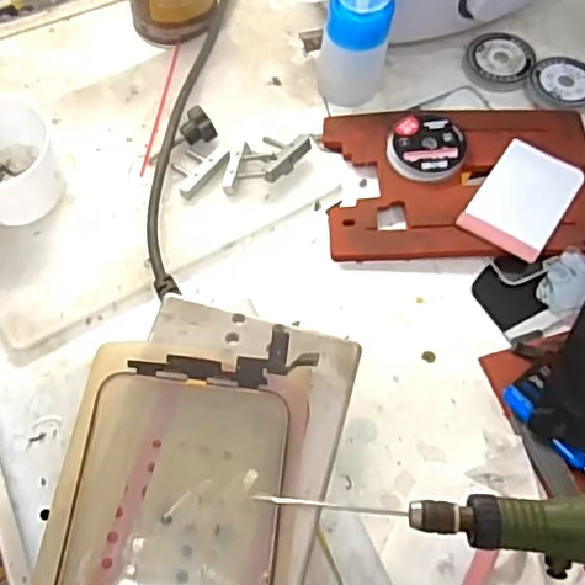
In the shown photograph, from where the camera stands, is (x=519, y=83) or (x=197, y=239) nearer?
(x=197, y=239)

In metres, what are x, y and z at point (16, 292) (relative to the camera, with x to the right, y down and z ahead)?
(-0.171, 0.000, 0.402)

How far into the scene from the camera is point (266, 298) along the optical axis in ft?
1.39

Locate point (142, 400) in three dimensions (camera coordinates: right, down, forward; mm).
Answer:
(-53, 38, 231)

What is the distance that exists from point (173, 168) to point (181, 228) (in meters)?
0.04

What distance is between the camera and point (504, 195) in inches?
17.85

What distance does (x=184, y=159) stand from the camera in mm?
457

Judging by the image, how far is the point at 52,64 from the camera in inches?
19.73

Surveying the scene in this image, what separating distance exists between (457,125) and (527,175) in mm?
55

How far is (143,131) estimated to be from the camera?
0.47m

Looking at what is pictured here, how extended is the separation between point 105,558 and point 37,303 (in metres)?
0.23

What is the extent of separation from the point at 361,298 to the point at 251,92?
0.569ft

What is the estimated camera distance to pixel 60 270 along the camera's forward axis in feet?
1.36

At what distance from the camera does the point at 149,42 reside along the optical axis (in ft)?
1.67

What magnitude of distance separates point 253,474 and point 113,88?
352mm

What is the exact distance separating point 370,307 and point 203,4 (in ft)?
0.83

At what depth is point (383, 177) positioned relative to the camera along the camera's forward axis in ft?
1.51

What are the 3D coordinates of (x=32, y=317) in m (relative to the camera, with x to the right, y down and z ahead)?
(-0.158, 0.015, 0.393)

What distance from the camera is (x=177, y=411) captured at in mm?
230
